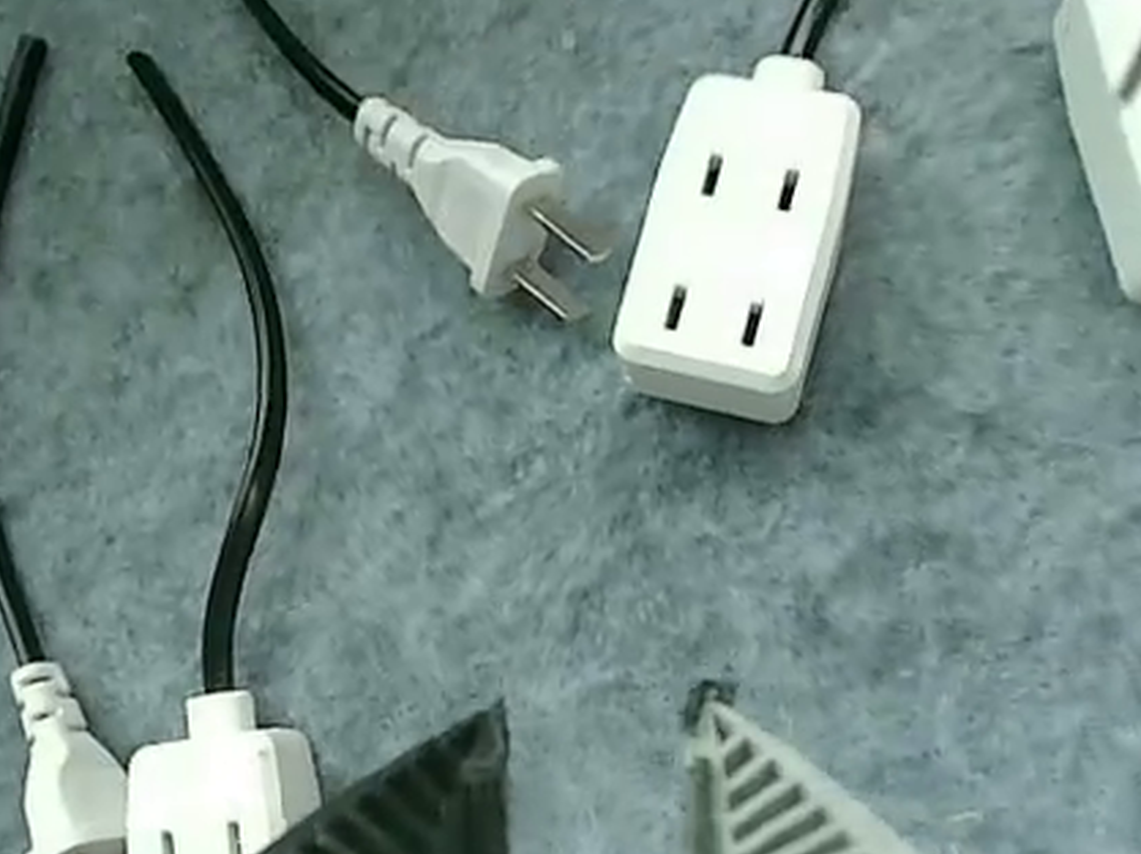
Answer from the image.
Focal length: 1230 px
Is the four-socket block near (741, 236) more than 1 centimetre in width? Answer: yes
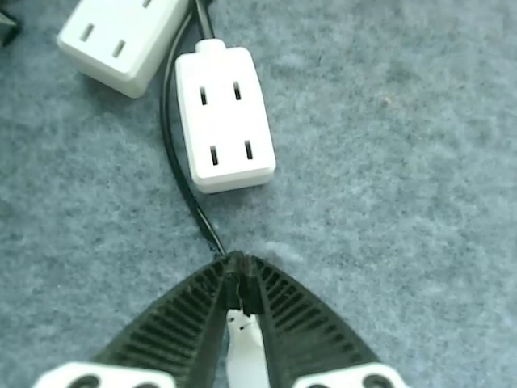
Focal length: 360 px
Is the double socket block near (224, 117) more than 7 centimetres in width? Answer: no
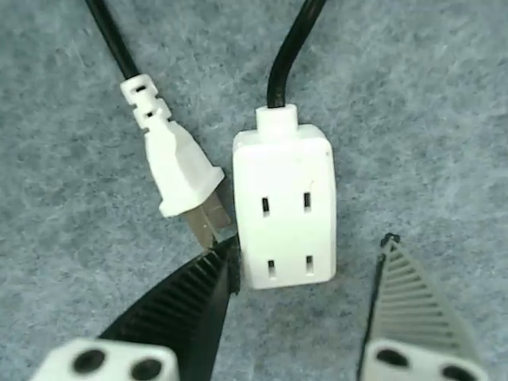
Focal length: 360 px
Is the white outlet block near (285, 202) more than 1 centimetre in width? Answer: yes
